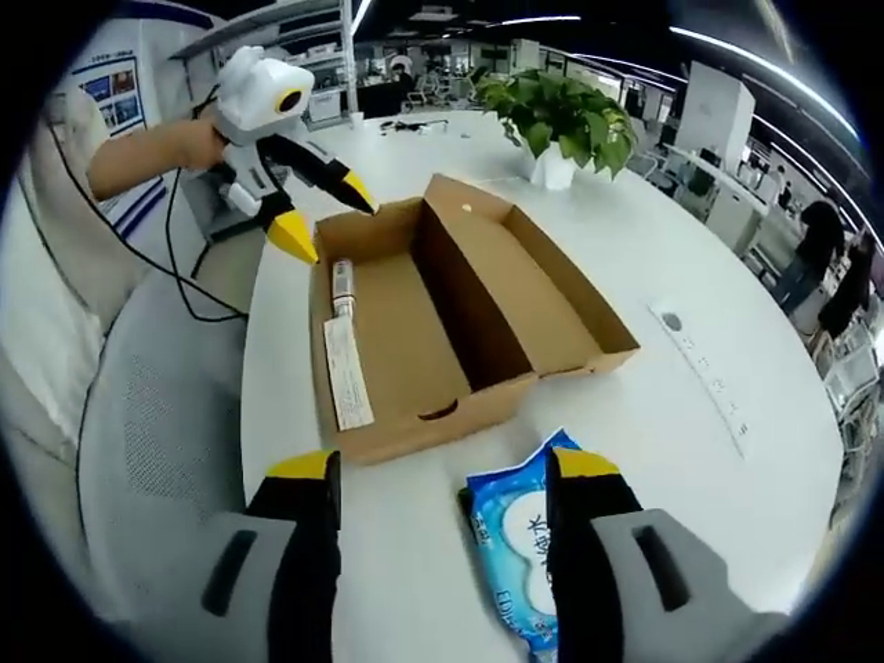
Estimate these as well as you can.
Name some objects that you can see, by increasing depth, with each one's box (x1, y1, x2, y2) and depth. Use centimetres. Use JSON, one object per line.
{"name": "brown cardboard box", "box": [311, 175, 638, 463], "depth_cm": 30.6}
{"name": "green potted plant", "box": [477, 69, 635, 189], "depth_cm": 44.6}
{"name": "office chair", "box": [626, 117, 664, 180], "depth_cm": 192.9}
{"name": "office chair", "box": [406, 75, 432, 110], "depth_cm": 435.9}

